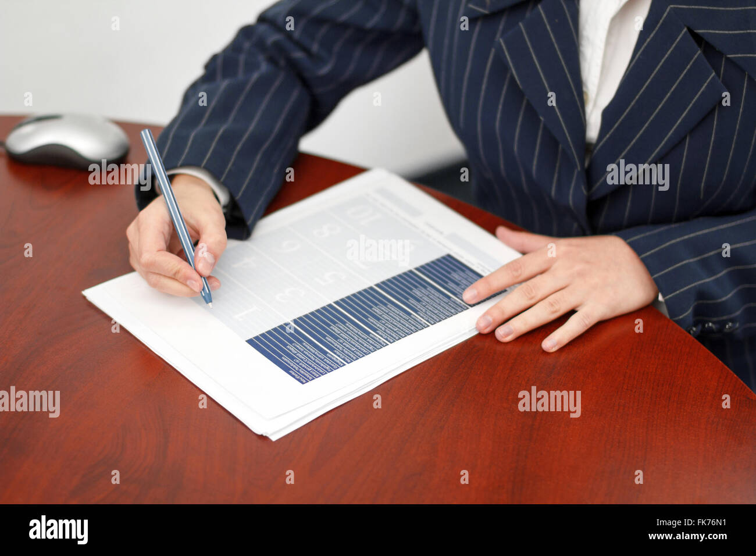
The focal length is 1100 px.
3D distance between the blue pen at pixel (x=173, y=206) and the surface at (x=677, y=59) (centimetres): 40.8
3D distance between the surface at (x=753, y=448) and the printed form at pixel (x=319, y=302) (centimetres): 31.5
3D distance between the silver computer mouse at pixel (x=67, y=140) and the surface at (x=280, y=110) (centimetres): 18.7
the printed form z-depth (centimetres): 80.5
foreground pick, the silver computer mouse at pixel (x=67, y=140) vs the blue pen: blue pen
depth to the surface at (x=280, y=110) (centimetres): 97.6
